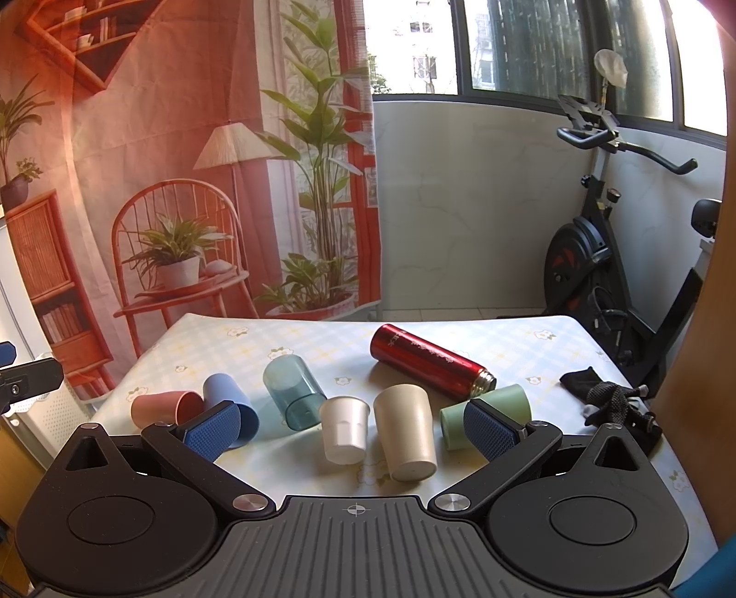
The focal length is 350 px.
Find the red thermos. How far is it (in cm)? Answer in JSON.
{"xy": [430, 364], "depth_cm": 49.8}
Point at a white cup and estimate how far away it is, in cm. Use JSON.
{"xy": [344, 428], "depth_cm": 40.0}
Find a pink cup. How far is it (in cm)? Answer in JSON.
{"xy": [161, 407], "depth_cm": 43.9}
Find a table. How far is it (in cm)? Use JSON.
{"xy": [322, 341], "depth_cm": 66.7}
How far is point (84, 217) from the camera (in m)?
0.76
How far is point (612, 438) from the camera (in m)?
0.07
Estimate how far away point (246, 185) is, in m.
0.98
